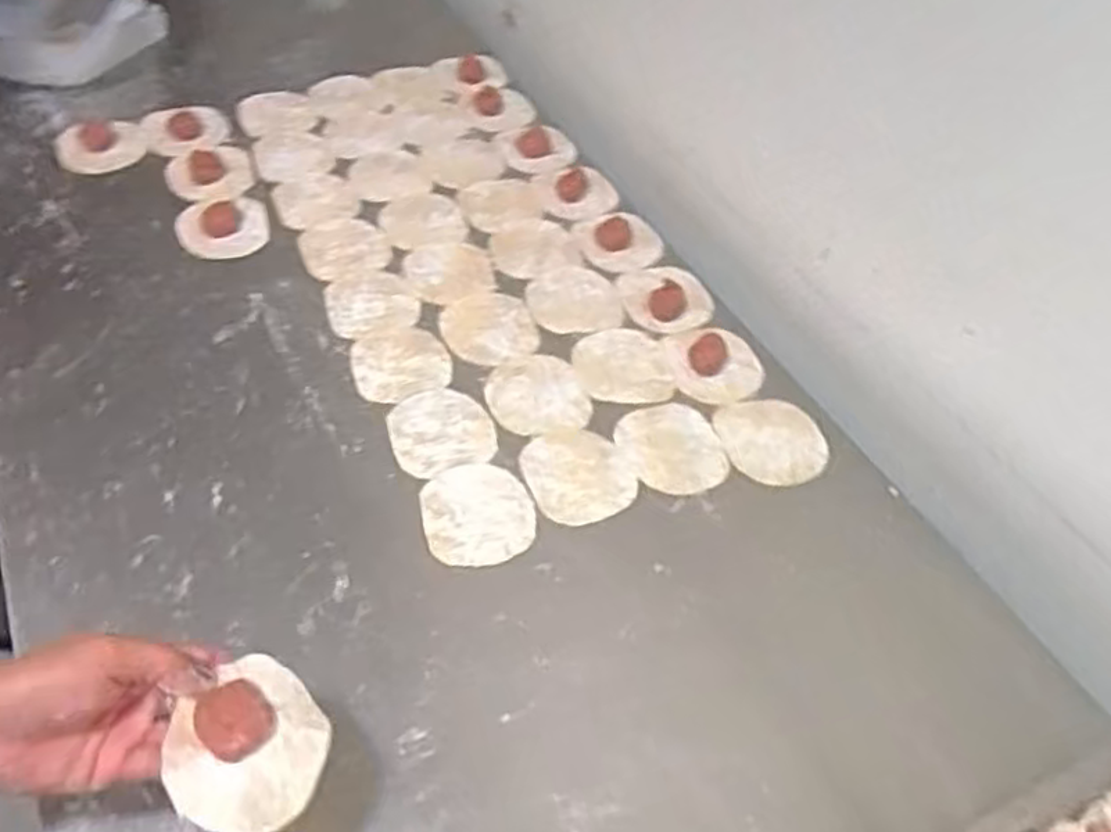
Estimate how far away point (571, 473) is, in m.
0.69
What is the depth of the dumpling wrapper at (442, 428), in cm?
71.3
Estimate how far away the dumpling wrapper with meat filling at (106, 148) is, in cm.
93.7
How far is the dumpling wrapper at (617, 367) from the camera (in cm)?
77.3
